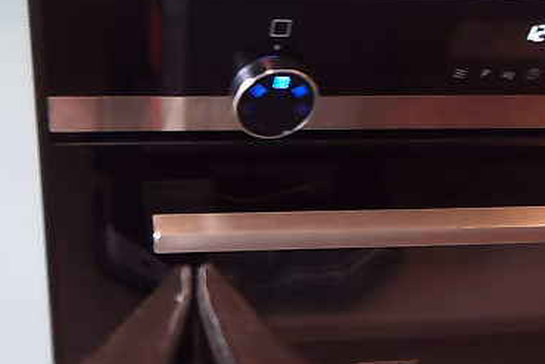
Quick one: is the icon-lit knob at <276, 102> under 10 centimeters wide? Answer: yes
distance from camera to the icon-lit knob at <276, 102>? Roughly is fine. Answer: 14 inches.
